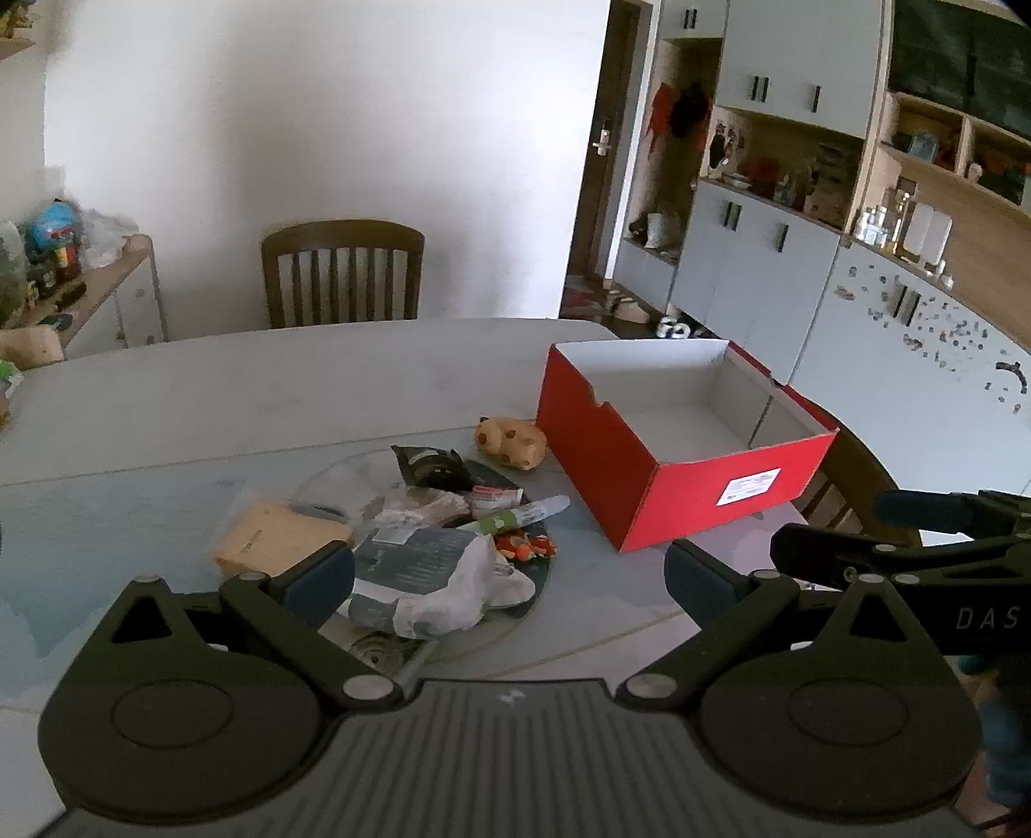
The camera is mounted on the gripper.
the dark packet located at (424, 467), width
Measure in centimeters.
Measured across, the dark packet located at (424, 467) comes to 3.7 centimeters.
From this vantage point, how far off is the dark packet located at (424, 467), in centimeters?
Along the camera's viewing axis, the dark packet located at (424, 467) is 44.4 centimeters out.
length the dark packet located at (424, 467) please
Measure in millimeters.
At its longest, the dark packet located at (424, 467) measures roughly 72 millimeters.
